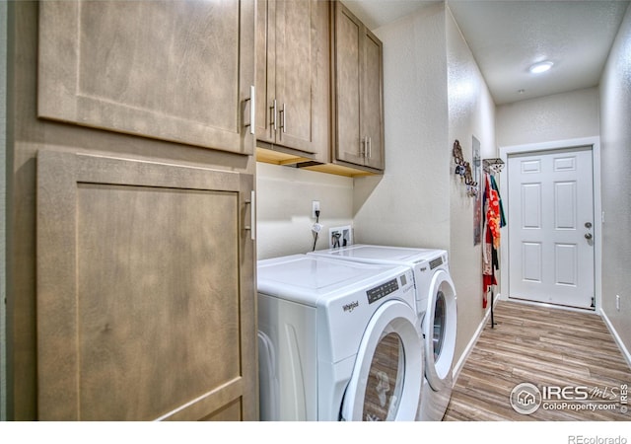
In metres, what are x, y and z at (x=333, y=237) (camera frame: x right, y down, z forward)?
(0.13, 0.11, 2.12)

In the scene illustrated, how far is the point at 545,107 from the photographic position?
3.56 meters

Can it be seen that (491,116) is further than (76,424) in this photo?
Yes

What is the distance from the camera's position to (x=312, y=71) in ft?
4.97

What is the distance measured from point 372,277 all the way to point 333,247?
104cm

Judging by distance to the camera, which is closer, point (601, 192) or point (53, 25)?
point (53, 25)

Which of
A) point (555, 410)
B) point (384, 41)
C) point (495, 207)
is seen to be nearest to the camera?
point (555, 410)

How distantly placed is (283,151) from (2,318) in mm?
1060

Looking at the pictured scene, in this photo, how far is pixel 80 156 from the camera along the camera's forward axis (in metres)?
0.53

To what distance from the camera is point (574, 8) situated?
6.67 ft

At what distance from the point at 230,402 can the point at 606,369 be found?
280cm

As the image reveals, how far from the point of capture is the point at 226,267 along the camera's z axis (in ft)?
2.52

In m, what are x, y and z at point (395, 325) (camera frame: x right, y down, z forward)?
(0.30, 0.38, 1.09)

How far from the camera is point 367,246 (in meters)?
2.12

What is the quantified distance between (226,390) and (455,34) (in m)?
2.63

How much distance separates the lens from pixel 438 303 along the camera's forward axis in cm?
168

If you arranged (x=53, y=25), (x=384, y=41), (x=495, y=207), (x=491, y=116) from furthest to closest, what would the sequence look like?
(x=491, y=116)
(x=495, y=207)
(x=384, y=41)
(x=53, y=25)

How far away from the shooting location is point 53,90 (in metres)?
0.51

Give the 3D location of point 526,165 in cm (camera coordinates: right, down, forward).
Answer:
(266, -71, 371)

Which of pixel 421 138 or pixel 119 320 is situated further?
pixel 421 138

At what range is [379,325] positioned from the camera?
0.94 meters

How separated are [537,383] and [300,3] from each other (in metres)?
2.74

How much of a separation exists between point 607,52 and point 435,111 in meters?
2.02
